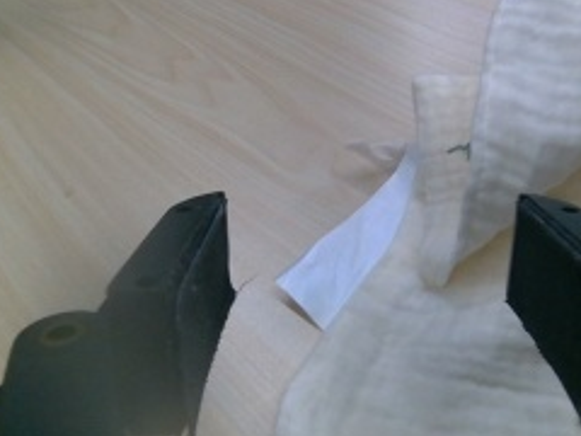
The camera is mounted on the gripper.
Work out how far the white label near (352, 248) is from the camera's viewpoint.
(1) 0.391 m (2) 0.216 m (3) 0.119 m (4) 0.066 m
2
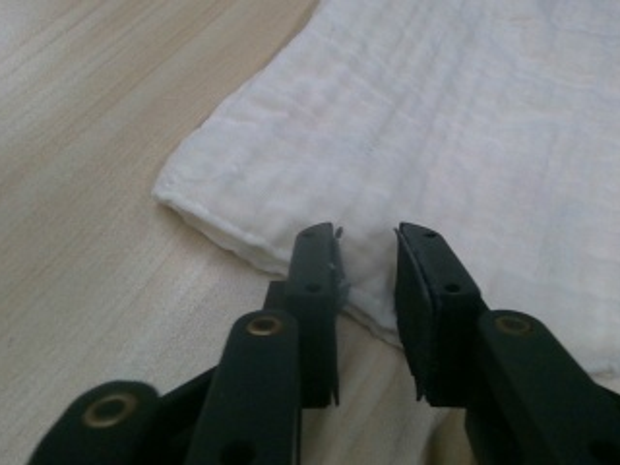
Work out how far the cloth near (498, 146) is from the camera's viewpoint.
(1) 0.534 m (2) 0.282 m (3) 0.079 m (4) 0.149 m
4
